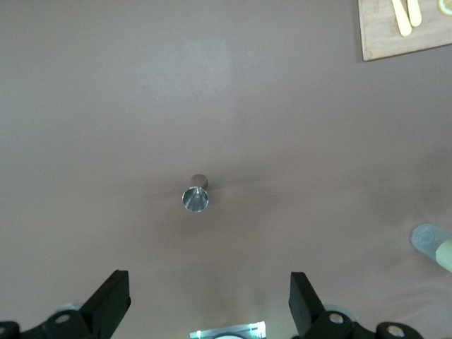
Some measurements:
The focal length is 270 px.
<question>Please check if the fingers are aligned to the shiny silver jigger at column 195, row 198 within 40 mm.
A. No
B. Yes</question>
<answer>A</answer>
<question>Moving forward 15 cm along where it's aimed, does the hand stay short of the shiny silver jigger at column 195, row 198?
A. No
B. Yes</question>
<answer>B</answer>
